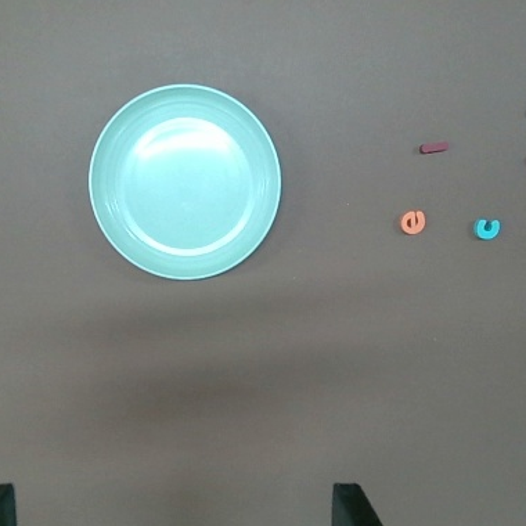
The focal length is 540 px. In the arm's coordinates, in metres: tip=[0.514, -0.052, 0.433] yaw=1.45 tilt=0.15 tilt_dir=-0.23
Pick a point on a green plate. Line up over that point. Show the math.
Green plate: pixel (184, 179)
Spot straight below the gripper: (206, 256)
Offset right in the image: about -0.021 m
Offset up in the image: about 0.082 m
Image right, in the arm's axes = (cos(yaw), sin(yaw)) = (cos(1.45), sin(1.45)) = (0.121, 0.993)
Image up, in the arm's axes = (-sin(yaw), cos(yaw)) = (-0.993, 0.121)
Move = offset right * image right + offset up * image up = -0.021 * (0.121, 0.993) + 0.082 * (-0.993, 0.121) = (-0.084, -0.011) m
Target = tip + move = (0.514, -0.052) + (-0.084, -0.011) = (0.430, -0.063) m
Length of the move = sqrt((-0.084)^2 + (-0.011)^2) = 0.085 m
Lined up before moving (within 0.02 m)? 0.085 >= 0.02, so no
